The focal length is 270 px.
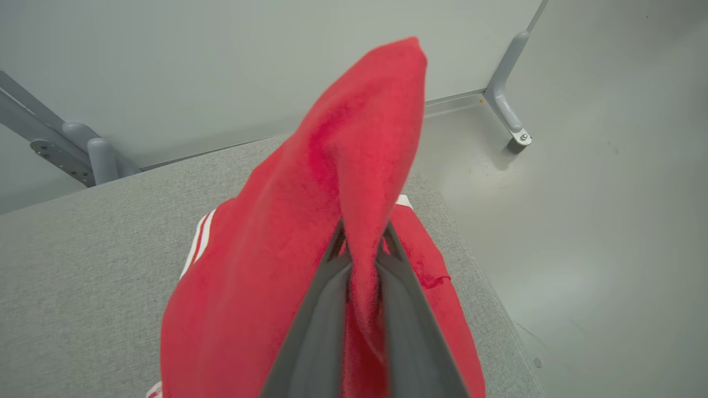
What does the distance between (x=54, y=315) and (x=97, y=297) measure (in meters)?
0.03

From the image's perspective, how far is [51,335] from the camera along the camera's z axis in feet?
0.63

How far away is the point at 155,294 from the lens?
0.21m

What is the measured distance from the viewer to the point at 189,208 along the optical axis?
0.811 feet

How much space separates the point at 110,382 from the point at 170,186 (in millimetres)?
163

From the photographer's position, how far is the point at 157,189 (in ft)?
0.85

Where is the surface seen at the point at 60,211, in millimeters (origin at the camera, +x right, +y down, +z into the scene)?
(-283, 12, 251)

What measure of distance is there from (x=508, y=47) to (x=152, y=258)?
29.26 inches

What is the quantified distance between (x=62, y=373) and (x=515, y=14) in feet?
2.60

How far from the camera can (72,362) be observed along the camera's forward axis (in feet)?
0.61

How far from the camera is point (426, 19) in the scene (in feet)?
1.55

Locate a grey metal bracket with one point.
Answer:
(495,92)

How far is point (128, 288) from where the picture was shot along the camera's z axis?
21.1 centimetres

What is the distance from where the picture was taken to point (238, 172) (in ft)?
0.89

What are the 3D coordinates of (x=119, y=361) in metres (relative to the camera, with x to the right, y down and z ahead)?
(-0.169, 0.118, 0.190)
